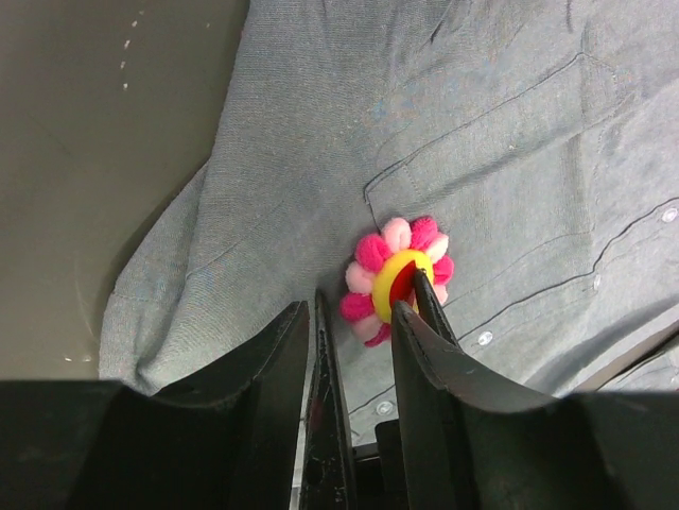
Laterally, the garment at (517, 122) lies away from the gripper tips by 3.3 inches right.
Right now, the round plush flower brooch is 2.2 inches from the gripper tips.
Measured left/right from the fingertips, the chest pocket sits 3.1 inches right.
The along-axis distance from the fingertips to the garment at (517, 122) works out to 3.9 inches.
The depth at the chest pocket is 8.5 inches.
